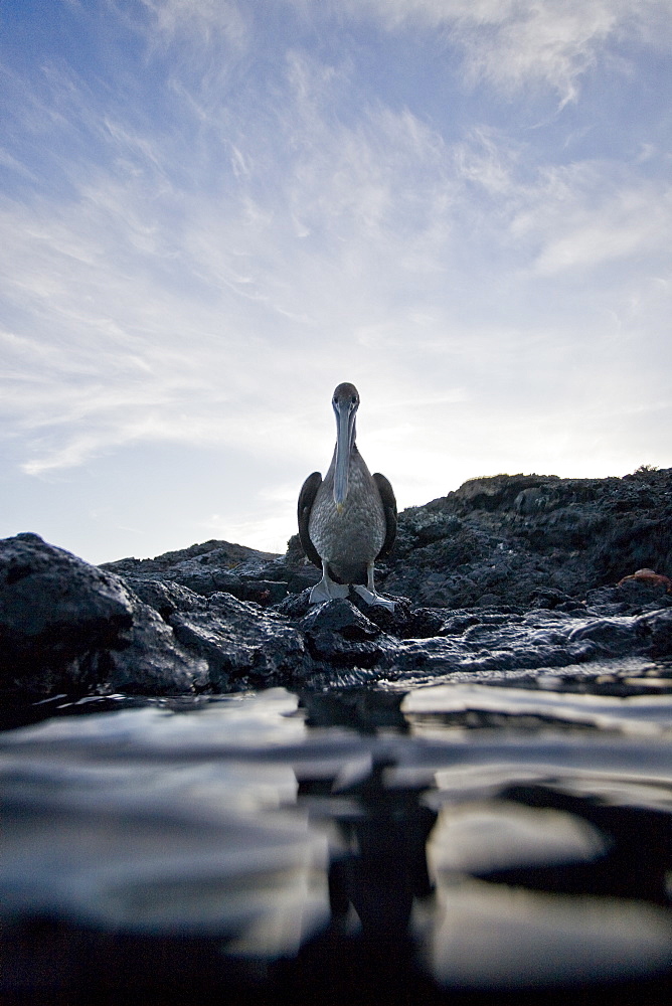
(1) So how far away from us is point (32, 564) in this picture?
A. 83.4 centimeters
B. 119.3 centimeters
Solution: B
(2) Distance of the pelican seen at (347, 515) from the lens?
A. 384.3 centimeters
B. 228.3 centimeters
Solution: B
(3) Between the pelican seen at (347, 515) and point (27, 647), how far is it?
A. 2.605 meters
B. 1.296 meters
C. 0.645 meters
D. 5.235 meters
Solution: B
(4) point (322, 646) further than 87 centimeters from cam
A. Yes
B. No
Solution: A
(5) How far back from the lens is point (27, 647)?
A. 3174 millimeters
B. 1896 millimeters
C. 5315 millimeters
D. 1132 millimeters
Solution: D
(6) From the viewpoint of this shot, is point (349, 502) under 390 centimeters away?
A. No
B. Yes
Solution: B
